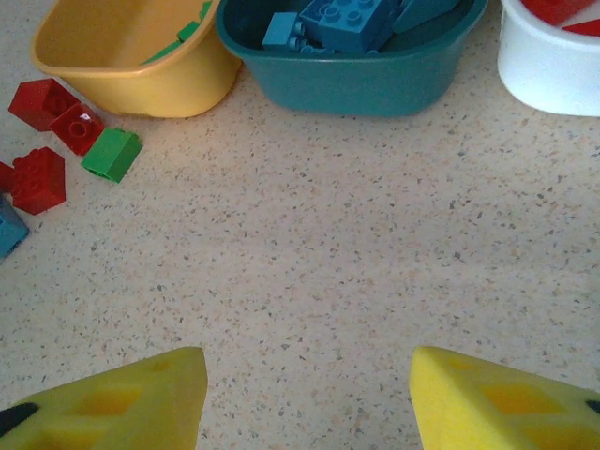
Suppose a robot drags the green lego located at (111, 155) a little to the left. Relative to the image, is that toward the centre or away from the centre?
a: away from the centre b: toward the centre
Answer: a
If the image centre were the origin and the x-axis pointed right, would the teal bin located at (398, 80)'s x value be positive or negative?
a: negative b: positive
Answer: b
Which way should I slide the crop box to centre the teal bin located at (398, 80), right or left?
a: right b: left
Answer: a
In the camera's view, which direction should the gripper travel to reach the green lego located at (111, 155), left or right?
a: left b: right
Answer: a
